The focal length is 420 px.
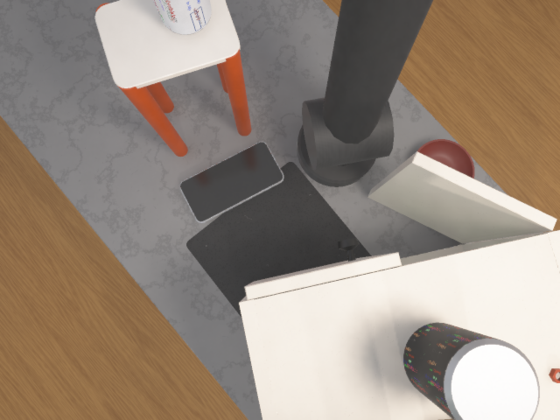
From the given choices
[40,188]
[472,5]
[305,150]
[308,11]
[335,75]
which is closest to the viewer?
[335,75]

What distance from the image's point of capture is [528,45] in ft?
4.500

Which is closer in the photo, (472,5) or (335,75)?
(335,75)

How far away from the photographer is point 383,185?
1.902ft

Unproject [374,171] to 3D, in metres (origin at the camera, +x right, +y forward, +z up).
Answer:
(0.152, 0.682, 0.063)

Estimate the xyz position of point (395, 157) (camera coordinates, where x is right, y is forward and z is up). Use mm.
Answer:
(189, 686, 86)

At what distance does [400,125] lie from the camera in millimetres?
694

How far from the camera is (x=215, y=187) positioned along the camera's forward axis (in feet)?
2.180

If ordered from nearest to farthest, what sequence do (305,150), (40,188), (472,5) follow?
(305,150) < (40,188) < (472,5)

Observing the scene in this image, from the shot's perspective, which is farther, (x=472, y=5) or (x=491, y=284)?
(x=472, y=5)

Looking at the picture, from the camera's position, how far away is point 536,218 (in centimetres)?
45.0

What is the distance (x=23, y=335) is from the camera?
3.988 feet

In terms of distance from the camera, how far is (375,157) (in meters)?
0.580

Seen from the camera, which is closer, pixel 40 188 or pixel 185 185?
pixel 185 185

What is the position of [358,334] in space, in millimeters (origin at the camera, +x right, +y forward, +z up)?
(80, 430, -127)

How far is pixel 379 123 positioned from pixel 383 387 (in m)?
0.314

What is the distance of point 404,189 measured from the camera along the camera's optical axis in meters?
0.552

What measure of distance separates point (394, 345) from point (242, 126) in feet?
1.246

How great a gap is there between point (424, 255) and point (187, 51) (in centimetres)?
44.8

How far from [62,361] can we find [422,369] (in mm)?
1161

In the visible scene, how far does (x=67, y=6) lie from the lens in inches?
28.10

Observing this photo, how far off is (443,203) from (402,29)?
25.9 centimetres

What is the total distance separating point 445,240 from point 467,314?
0.822 feet
